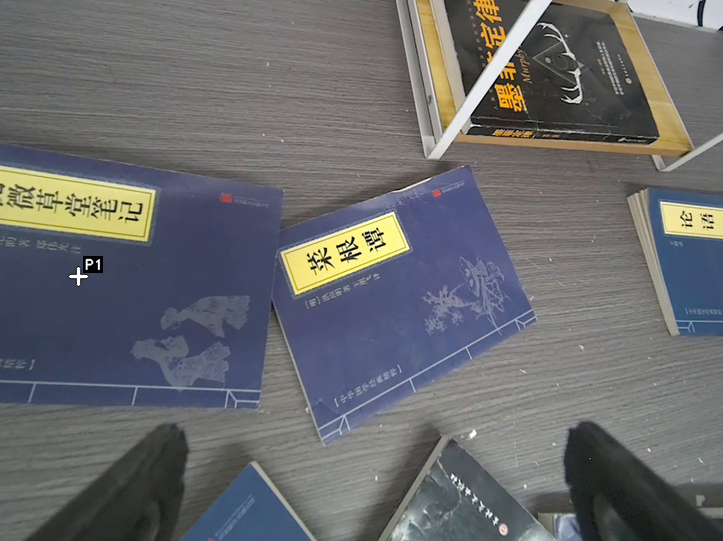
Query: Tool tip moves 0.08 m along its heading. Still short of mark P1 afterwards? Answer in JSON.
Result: {"result": true}
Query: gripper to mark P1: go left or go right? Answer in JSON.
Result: {"result": "left"}
